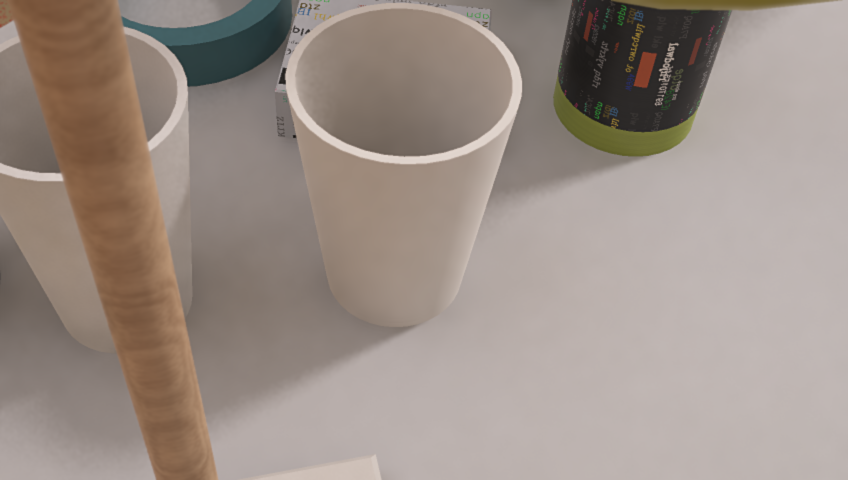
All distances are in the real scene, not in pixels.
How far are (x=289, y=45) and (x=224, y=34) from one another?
3.1cm

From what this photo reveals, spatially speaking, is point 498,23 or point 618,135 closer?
point 618,135

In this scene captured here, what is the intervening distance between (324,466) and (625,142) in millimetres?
199

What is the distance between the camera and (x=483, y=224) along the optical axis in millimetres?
434

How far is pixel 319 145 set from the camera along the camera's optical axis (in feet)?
1.062

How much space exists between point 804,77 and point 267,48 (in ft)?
0.824

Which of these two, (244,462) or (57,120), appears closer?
(57,120)

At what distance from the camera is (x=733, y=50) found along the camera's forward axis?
1.678 ft

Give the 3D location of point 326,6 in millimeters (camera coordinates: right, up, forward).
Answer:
(-43, 104, 473)

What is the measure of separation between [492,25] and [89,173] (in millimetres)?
370

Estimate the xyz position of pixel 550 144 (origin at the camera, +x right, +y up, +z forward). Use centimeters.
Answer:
(5.5, 4.2, 46.5)

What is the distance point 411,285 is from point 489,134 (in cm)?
7.4

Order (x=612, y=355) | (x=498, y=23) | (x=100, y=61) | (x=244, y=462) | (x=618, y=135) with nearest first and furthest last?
(x=100, y=61)
(x=244, y=462)
(x=612, y=355)
(x=618, y=135)
(x=498, y=23)

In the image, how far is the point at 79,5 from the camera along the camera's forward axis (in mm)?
142

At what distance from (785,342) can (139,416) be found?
0.266 m

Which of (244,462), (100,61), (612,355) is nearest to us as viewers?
(100,61)

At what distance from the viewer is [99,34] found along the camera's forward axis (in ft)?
0.483

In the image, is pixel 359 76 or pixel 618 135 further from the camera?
pixel 618 135

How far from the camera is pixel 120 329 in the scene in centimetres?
20.0

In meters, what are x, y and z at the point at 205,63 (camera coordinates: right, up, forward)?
(-0.096, 0.077, 0.468)

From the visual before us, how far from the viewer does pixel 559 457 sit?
0.369 m

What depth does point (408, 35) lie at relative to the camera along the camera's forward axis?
1.205 ft

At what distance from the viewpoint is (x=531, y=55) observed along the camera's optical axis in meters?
0.501
